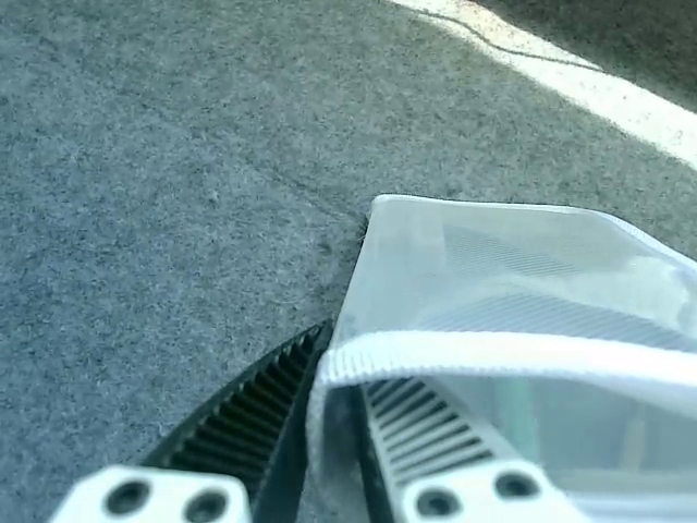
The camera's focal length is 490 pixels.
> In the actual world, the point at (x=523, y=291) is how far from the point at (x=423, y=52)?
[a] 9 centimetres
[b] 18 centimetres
[b]
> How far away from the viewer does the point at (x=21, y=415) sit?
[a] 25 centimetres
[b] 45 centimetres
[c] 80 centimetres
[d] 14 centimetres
[a]
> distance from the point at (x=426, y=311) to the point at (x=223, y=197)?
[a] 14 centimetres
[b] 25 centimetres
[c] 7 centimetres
[a]
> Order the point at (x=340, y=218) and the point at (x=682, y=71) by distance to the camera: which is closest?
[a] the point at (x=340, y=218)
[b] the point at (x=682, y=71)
[a]
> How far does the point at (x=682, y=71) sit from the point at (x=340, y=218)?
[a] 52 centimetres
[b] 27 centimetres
[b]
